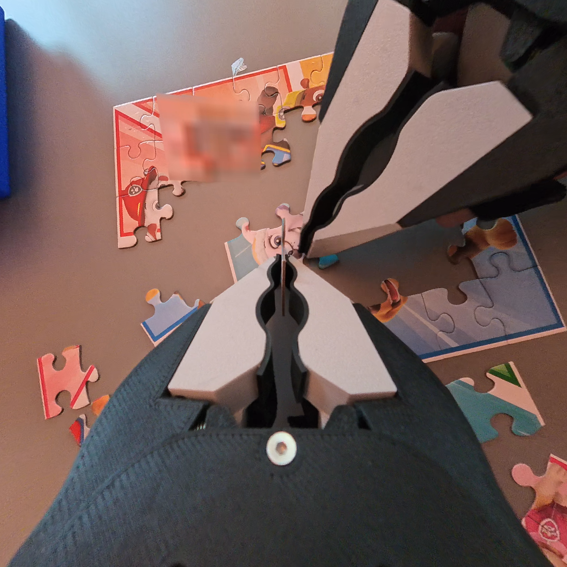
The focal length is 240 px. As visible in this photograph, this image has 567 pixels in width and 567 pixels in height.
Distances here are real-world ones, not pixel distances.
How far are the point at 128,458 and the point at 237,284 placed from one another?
68mm

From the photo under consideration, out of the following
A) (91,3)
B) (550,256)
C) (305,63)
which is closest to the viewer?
(550,256)

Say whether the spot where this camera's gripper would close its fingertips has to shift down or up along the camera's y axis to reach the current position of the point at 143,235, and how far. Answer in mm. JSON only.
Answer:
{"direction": "up", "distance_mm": 19}

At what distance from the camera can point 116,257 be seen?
171 mm

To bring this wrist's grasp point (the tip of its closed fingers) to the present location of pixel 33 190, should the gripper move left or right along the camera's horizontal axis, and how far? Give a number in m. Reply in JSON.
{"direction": "left", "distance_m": 0.196}

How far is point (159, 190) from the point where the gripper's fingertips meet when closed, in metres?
0.108

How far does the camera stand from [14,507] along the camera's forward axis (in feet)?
0.503

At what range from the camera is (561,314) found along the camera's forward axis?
13.3cm

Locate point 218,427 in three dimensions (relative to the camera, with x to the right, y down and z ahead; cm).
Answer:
(-1.5, 3.4, 5.6)

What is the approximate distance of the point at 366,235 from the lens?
0.102m

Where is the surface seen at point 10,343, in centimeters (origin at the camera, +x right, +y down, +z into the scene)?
(-19.5, 4.3, 17.0)

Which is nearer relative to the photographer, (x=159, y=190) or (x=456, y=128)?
(x=456, y=128)

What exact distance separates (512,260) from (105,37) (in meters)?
0.348

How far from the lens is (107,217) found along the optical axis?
0.577 ft

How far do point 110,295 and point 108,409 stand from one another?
13.4 centimetres

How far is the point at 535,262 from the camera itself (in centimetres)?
13.8

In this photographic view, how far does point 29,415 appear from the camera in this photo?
0.161 metres

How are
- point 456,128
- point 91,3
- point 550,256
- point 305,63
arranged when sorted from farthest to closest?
point 91,3
point 305,63
point 550,256
point 456,128

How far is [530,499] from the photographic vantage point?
4.83 inches

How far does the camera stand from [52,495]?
152 millimetres

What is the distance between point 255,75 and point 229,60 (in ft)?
0.085

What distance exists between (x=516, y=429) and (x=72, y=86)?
0.391 m

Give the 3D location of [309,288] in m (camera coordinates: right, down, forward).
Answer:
(0.012, 0.002, 0.104)

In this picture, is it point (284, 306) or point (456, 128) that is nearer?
point (456, 128)

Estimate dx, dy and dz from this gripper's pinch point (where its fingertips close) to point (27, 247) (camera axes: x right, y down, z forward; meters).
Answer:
(-0.194, -0.012, 0.028)

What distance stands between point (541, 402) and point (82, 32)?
1.393 feet
